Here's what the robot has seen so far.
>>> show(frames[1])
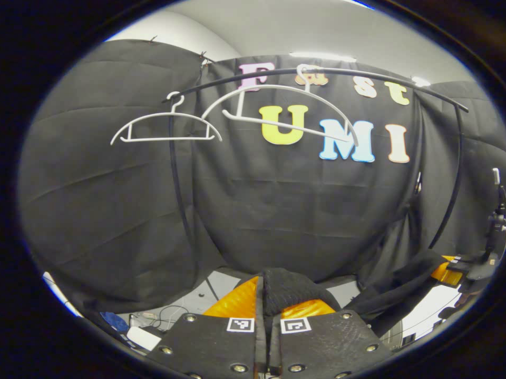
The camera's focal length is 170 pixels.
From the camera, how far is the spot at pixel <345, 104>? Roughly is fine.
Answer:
34 inches.
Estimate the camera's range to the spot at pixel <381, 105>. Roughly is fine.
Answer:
29 inches.
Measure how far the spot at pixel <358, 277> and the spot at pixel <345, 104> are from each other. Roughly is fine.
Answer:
61 inches.
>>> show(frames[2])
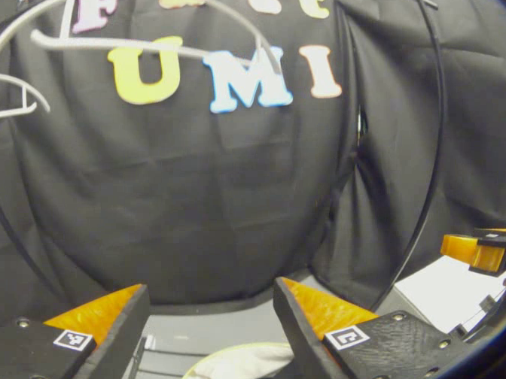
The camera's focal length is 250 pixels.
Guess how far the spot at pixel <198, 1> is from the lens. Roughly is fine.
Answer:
30 inches.
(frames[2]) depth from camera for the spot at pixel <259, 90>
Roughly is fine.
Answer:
37 inches.
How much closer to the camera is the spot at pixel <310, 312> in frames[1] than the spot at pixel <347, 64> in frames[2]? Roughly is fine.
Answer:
34 inches.
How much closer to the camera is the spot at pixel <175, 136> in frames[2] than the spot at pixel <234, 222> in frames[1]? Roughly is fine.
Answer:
12 inches.
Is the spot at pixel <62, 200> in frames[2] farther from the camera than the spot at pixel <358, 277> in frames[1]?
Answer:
No.
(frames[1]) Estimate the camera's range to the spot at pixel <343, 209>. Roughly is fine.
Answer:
38 inches.
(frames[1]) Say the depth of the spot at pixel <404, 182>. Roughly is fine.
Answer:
31 inches.
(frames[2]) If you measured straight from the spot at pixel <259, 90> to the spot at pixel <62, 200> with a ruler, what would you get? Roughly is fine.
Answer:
39 inches.
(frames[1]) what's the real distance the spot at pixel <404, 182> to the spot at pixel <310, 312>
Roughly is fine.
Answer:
49 inches.
